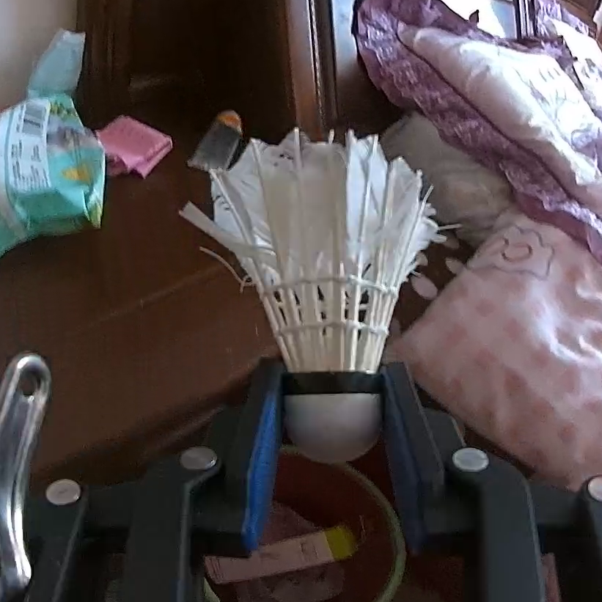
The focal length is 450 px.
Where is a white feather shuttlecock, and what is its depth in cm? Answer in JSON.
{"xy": [328, 225], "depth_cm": 11.5}
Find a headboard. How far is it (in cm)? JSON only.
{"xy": [181, 17], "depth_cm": 48.0}
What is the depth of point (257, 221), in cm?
11.6
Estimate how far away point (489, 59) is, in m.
0.551
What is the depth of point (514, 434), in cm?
34.8
